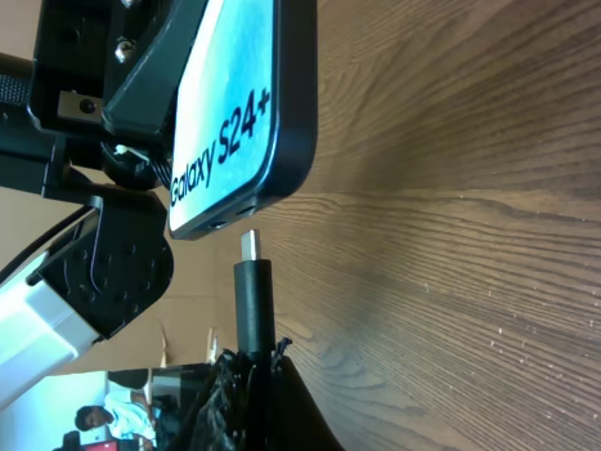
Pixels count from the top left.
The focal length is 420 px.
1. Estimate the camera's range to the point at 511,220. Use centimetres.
25.7
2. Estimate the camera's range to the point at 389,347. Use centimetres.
36.0
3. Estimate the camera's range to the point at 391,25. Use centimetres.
36.0
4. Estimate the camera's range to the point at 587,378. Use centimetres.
21.9
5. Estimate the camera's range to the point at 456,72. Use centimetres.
29.7
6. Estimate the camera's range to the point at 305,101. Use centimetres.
6.6
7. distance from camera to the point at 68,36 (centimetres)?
15.0
